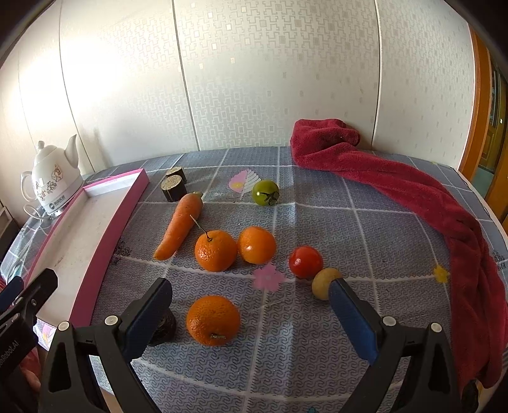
### In a re-render with exponential distance fog, which would show weaker contrast, the small yellow fruit near <324, 281> or the green tomato near <265, 192>?
[A] the small yellow fruit
[B] the green tomato
B

### In the picture, if the carrot slid a little to the right, would the sideways gap between the carrot and the red tomato near <305, 262> widen?
[A] no
[B] yes
A

### If someone behind the camera can't find the carrot, should I say check to the left or right of the small yellow fruit near <324, 281>?
[A] right
[B] left
B

### Would the small yellow fruit near <324, 281> have to shift left in the image to move horizontally toward the paired oranges?
[A] yes
[B] no
A

